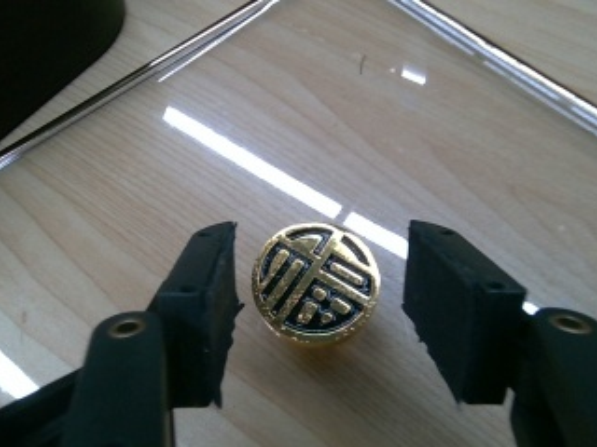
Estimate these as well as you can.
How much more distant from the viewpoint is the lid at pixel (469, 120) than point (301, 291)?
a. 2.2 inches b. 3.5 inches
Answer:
a
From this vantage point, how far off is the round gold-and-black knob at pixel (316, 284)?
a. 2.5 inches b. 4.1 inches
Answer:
b
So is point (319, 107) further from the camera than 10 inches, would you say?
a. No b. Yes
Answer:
a
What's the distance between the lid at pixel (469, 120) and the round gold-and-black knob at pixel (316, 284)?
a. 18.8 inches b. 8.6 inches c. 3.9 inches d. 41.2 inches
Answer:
c
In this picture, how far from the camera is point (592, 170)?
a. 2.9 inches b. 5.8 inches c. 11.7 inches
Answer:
b
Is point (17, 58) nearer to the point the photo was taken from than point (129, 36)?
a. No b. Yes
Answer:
b
